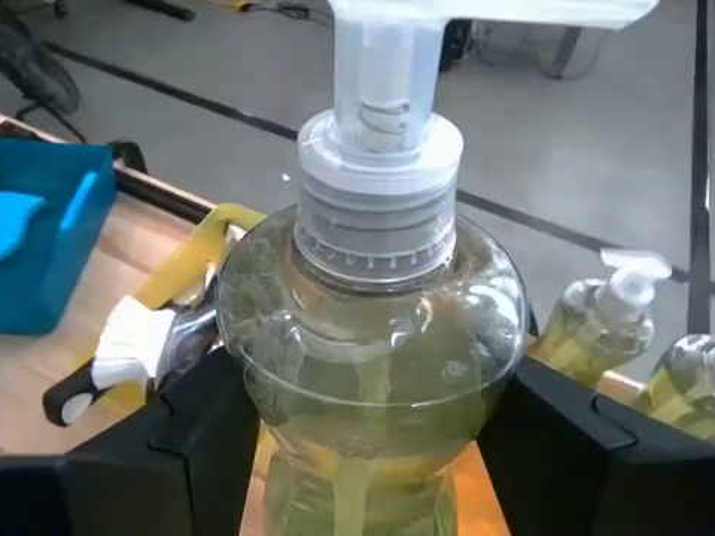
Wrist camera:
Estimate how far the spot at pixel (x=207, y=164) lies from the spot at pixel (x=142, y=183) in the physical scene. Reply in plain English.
A string stretched from the spot at pixel (x=142, y=183) to the spot at pixel (x=207, y=164) would measure 151 centimeters.

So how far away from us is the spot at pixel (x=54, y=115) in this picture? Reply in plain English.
As far as I can tell, the spot at pixel (x=54, y=115) is 193 centimeters from the camera.

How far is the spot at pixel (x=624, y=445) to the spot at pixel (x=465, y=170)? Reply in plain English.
Going straight from the spot at pixel (x=624, y=445) to the spot at pixel (x=465, y=170) covers 222 centimeters.

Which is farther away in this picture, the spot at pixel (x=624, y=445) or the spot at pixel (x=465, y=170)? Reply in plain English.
Of the two, the spot at pixel (x=624, y=445) and the spot at pixel (x=465, y=170), the farther is the spot at pixel (x=465, y=170).

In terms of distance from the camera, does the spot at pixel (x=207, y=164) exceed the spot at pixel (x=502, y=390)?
Yes

